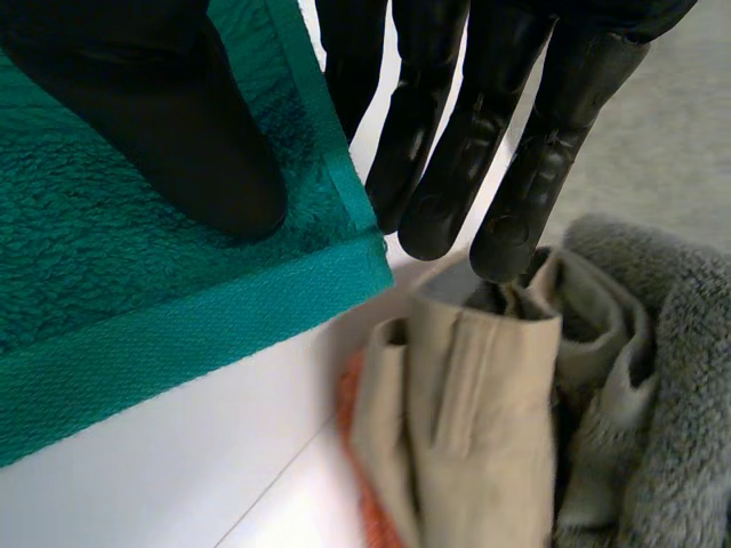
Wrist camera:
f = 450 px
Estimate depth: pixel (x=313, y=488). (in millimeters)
226
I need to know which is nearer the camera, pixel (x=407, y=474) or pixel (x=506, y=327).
pixel (x=506, y=327)
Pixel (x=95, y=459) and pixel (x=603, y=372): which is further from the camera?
pixel (x=603, y=372)
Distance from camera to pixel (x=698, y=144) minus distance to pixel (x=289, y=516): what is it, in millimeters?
249
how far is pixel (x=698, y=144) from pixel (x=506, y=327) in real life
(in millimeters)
442
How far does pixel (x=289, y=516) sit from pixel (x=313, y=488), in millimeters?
18
